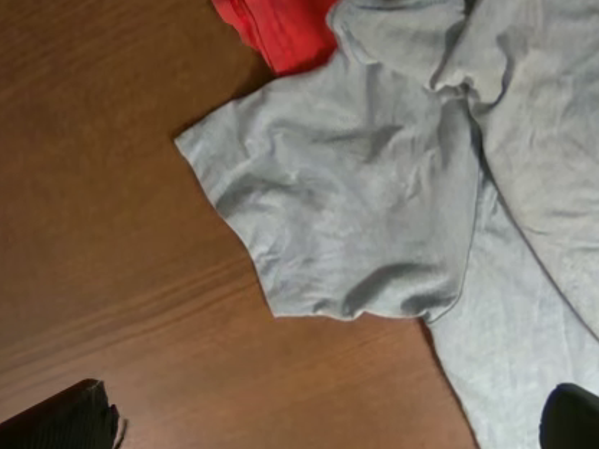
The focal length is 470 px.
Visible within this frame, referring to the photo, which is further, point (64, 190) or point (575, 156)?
point (64, 190)

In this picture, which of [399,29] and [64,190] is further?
[64,190]

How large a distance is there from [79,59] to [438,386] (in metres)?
0.329

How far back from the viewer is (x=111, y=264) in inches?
12.80

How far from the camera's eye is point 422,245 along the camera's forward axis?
30.3 cm

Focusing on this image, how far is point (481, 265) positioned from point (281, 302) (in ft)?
0.453

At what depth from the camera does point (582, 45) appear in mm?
261

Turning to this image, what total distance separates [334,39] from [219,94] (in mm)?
78

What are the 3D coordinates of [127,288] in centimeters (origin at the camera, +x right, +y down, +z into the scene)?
(-11.9, 4.5, 32.9)

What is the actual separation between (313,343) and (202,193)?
0.432ft

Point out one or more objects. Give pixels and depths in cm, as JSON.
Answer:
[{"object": "red-orange shirt", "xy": [281, 12], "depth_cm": 27.2}]

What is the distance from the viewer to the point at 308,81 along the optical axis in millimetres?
279

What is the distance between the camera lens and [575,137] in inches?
10.82

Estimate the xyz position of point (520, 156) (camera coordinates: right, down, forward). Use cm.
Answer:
(13.2, -4.1, 27.2)

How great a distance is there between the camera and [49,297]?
33.3 centimetres

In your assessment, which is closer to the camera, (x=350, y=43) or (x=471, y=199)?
(x=350, y=43)

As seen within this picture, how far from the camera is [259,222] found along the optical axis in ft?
1.005

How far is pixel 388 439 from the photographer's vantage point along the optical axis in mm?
357
